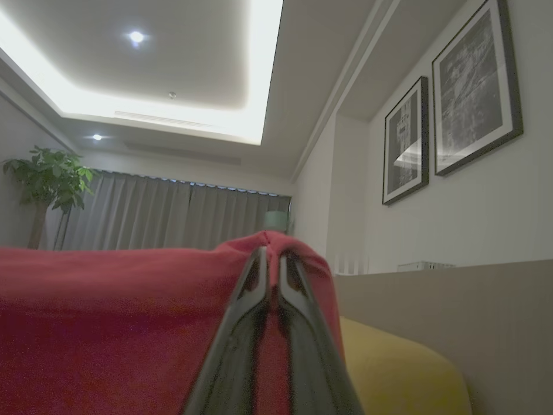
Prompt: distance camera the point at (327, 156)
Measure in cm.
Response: 247 cm.

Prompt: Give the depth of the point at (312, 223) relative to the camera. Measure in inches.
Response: 103 in.

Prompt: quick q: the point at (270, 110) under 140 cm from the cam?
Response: Nope.

